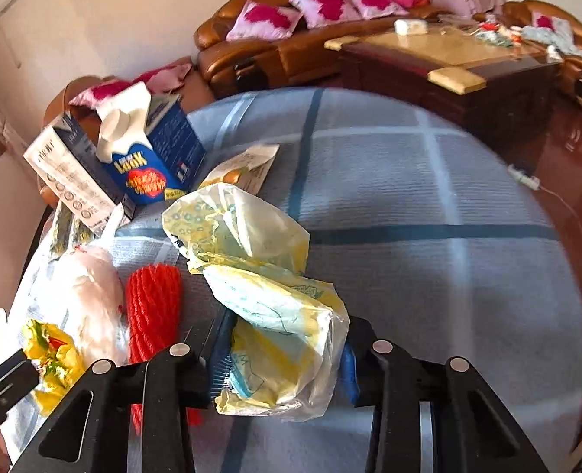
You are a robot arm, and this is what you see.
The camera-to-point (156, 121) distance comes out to 19.3 cm.
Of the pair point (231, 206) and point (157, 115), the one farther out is point (157, 115).
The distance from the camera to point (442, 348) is 10.5 cm.
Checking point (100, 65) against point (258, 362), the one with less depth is point (258, 362).
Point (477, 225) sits 13.3 cm from the camera.
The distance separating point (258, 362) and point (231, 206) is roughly 6.7 cm.
